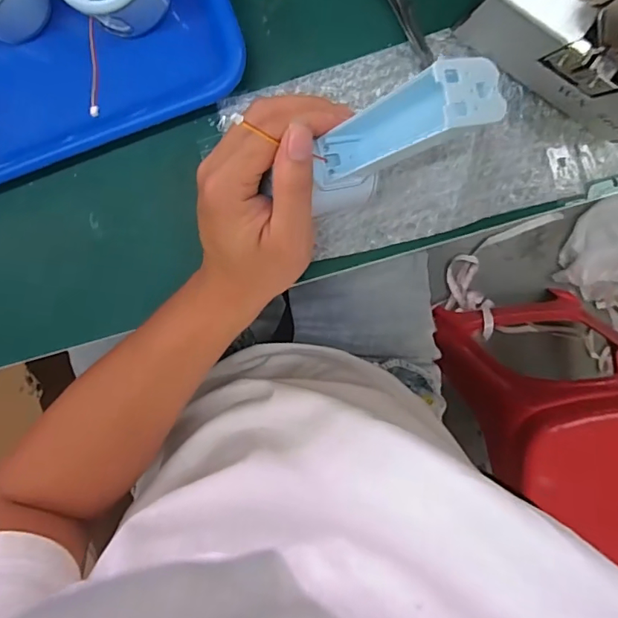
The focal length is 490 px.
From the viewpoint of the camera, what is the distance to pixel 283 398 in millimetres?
366

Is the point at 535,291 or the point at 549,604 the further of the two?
the point at 535,291

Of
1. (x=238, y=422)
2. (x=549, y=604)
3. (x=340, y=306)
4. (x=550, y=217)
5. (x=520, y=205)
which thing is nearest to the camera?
(x=549, y=604)

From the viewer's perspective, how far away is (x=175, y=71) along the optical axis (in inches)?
12.03

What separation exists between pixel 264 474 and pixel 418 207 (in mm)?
201

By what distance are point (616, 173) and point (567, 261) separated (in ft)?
2.673

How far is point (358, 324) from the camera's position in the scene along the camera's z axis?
49.8 cm

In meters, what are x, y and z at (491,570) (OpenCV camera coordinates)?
(0.082, 0.117, 0.251)

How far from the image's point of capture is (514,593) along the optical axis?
0.791 ft

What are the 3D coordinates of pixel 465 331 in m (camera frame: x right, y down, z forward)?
(0.296, 0.036, 0.981)

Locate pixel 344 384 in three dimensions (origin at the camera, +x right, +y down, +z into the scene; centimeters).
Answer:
(2.7, 5.8, 41.3)

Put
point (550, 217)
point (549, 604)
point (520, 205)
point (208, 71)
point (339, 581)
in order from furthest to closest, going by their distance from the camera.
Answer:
point (550, 217), point (520, 205), point (208, 71), point (339, 581), point (549, 604)

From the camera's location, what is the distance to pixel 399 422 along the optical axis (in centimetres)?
37.3

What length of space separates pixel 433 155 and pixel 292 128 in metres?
0.126

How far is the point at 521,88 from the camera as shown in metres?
0.310

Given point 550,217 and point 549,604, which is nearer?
point 549,604

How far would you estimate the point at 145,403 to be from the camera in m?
0.337

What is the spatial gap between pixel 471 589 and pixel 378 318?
10.86 inches

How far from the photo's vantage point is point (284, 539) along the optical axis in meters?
0.282

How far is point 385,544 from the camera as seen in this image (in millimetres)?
274

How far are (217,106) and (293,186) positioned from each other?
0.383 ft

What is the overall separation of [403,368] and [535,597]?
268 mm

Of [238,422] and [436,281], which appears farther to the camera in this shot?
[436,281]
